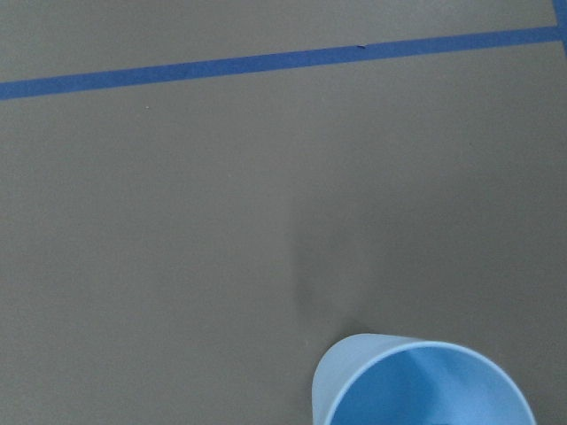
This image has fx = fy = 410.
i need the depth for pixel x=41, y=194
22.6 centimeters

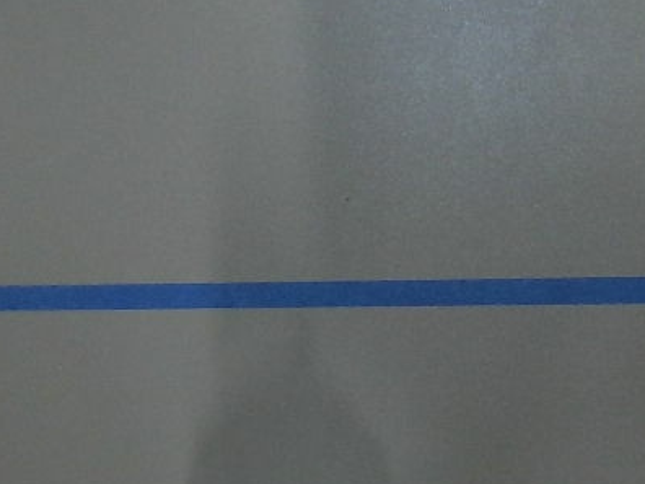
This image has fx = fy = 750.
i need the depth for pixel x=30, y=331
30.2 centimeters

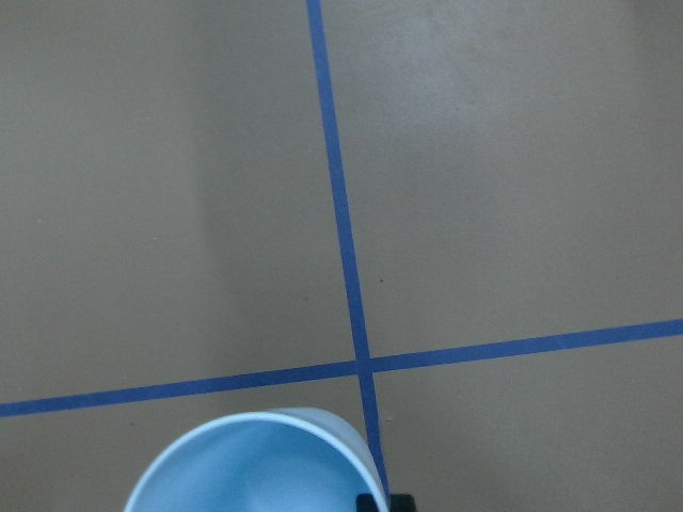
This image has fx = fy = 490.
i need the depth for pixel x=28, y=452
37.4 centimeters

